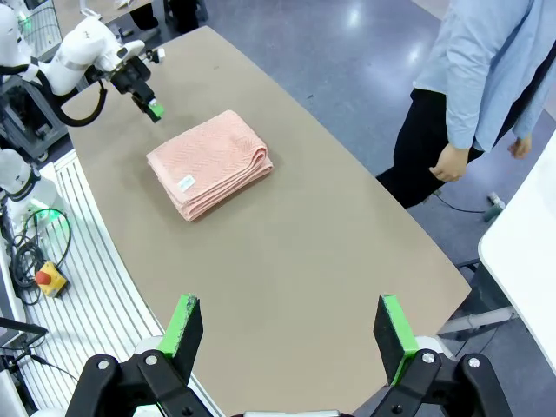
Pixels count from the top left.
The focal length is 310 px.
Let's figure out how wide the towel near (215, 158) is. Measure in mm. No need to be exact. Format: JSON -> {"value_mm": 240}
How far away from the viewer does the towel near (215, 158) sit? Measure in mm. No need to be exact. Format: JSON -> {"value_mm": 695}
